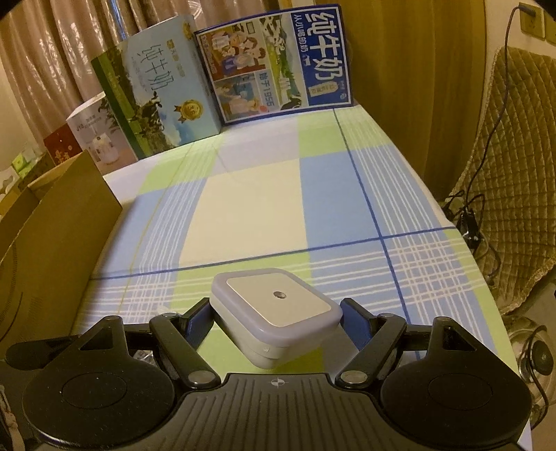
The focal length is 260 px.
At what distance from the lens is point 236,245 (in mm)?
286

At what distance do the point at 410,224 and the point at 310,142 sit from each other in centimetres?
22.6

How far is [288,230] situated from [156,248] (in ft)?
0.566

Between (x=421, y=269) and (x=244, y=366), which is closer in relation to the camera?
(x=244, y=366)

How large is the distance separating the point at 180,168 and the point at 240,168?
0.130m

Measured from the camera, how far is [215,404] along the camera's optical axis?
47 mm

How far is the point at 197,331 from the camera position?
10.6 centimetres

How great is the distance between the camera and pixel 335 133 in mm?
411

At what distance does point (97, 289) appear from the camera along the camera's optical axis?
285 mm

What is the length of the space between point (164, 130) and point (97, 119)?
166mm

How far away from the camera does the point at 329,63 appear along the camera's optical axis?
41.2 cm

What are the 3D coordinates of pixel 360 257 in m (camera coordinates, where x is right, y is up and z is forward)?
(0.079, -0.017, 0.242)

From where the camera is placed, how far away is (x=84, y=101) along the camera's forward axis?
1.082 metres

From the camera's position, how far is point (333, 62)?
0.408 metres

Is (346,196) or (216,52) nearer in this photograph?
(346,196)

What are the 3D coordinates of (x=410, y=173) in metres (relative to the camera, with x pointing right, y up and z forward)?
(0.177, 0.089, 0.308)

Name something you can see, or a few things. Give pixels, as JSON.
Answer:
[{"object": "quilted chair", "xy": [515, 173]}, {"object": "open cardboard box", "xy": [51, 243]}]

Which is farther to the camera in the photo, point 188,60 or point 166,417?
point 188,60
